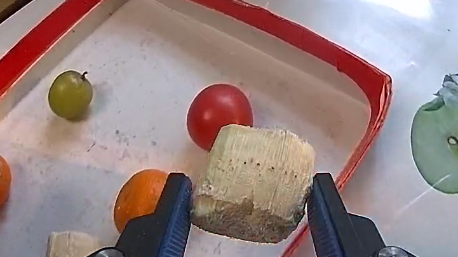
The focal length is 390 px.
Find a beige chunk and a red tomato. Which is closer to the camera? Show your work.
Beige chunk: pixel (253, 186), depth ≈ 10.5 cm
Red tomato: pixel (221, 106), depth ≈ 17.7 cm
Depths: 10.5 < 17.7
Answer: beige chunk
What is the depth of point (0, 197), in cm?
17.7
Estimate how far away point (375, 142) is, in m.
0.188
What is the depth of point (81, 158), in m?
0.201
